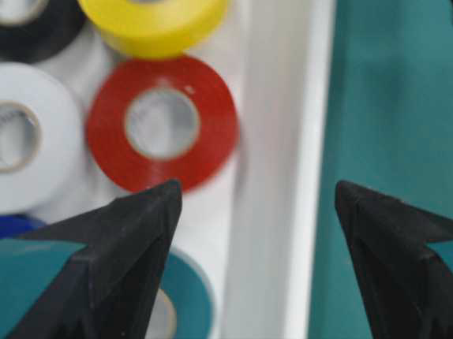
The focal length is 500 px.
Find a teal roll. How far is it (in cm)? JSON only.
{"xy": [186, 303], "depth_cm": 23.8}
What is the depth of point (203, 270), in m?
0.256
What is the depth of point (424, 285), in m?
0.097
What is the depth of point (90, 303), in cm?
10.0
